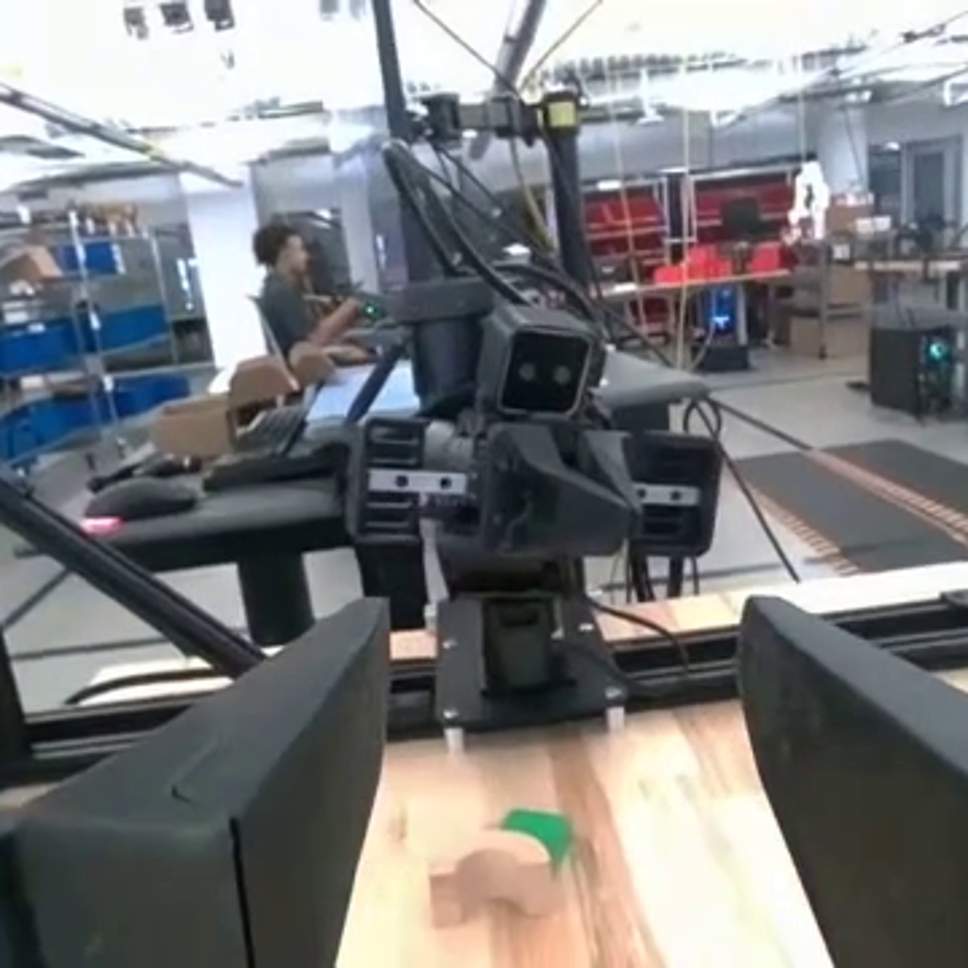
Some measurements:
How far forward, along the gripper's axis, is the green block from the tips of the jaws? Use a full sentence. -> The fingertips would draw level with the green block after a forward move of 28.0 cm.
